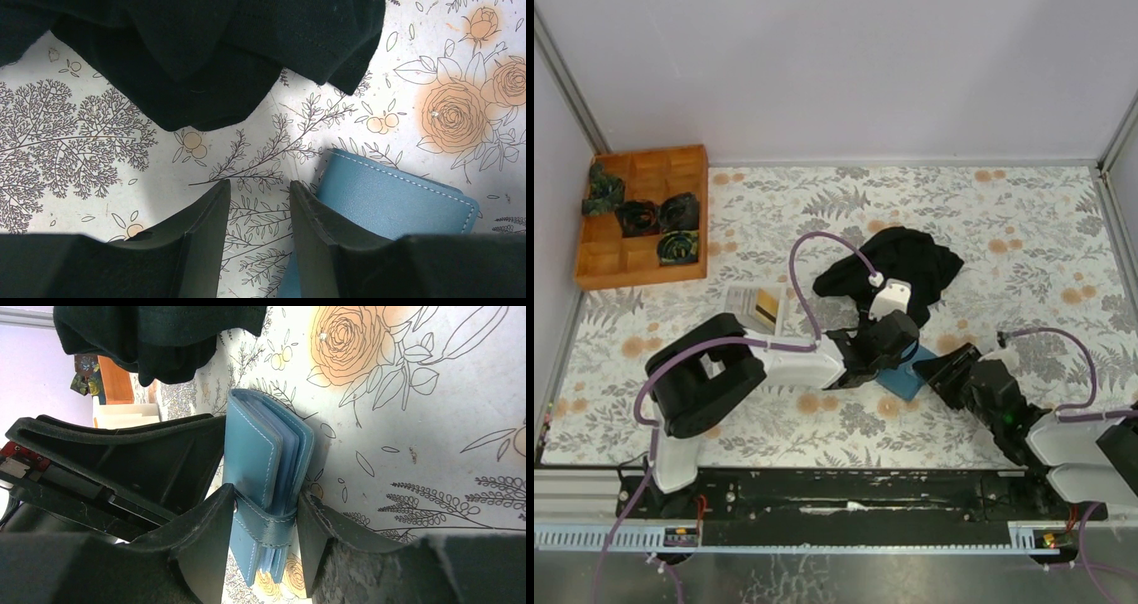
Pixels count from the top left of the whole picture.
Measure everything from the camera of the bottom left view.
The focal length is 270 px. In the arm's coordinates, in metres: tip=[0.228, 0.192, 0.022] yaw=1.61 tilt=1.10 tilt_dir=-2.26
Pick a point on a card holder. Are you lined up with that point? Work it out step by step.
Card holder: at (254, 449)
Spot straight below the gripper: (264, 491)
Offset right in the picture ≈ 0.003 m
Offset up in the picture ≈ 0.025 m
Picture right, in the arm's axes = (cos(yaw), sin(yaw)) = (cos(1.61), sin(1.61)) = (-0.039, 0.999)
Picture up, in the arm's axes = (-sin(yaw), cos(yaw)) = (-0.999, -0.039)
Move = offset right · picture right + offset up · picture up = 0.003 · (-0.039, 0.999) + 0.025 · (-0.999, -0.039) = (-0.025, 0.002) m
Goal = tip + move = (0.228, 0.192) + (-0.025, 0.002) = (0.203, 0.194) m
Distance to move = √((-0.025)² + 0.002²) = 0.025 m
Lined up (within 0.02 m)? 0.025 ≥ 0.02, so no
